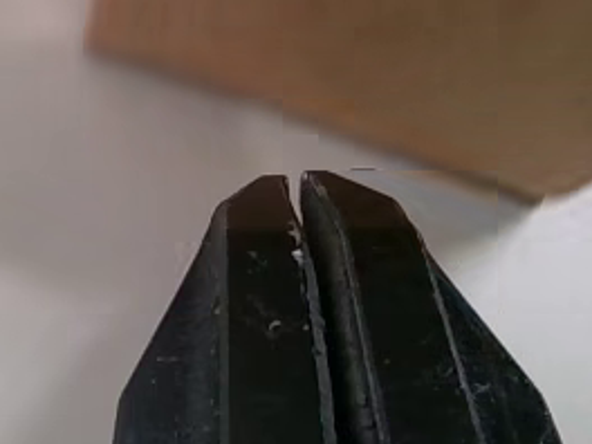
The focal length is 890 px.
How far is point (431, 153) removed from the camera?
0.121 meters

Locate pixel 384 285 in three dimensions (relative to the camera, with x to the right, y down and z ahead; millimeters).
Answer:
(7, 5, 71)

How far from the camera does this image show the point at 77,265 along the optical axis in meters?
0.104

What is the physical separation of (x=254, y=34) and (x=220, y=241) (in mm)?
31

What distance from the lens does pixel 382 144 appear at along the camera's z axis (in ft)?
0.397

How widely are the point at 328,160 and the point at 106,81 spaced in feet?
0.103

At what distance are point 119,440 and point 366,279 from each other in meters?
0.023

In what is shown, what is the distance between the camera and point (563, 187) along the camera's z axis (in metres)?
0.125

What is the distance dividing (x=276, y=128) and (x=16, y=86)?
0.034m

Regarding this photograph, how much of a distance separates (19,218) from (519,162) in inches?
2.54

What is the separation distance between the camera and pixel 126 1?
9.7 centimetres

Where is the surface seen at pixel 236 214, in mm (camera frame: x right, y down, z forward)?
(-6, -1, 81)

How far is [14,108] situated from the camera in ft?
0.349

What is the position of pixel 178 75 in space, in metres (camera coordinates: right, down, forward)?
(-0.015, -0.019, 0.113)

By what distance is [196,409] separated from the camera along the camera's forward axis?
0.063 m

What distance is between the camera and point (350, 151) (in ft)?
0.397

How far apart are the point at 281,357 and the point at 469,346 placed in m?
0.014

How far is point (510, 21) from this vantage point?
8.6 centimetres
